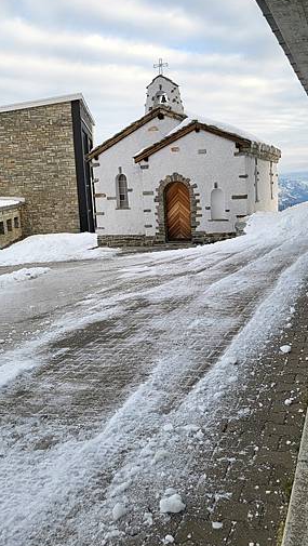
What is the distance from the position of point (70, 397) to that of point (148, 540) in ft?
7.09

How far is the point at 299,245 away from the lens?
541 inches

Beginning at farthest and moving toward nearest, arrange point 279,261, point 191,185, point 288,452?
point 191,185
point 279,261
point 288,452

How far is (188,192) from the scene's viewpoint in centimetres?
2000

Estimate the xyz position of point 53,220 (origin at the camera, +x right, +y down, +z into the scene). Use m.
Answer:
(-5.80, -3.06, 26.81)

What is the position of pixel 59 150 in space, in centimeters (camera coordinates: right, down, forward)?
(-529, -688, 2605)

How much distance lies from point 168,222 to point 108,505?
58.0 feet

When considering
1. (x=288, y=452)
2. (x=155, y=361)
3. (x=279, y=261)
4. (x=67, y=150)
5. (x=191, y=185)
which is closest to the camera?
(x=288, y=452)

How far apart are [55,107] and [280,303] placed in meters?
22.0

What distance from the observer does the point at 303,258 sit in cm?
1147

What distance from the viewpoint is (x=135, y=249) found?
1959cm

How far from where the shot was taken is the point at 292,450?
3.69 meters

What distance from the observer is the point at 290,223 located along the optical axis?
17920 mm

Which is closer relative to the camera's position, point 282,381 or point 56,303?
point 282,381

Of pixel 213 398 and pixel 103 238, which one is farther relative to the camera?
pixel 103 238

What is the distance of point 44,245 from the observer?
2060 centimetres

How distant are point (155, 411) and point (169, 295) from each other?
4644 mm

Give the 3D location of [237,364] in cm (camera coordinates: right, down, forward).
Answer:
(94, 103, 533)

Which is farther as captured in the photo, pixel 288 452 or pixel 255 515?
pixel 288 452

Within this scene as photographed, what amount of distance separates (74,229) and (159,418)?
76.1 feet

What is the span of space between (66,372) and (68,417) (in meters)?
1.13

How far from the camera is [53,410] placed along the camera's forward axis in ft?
15.2

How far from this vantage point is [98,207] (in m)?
22.1
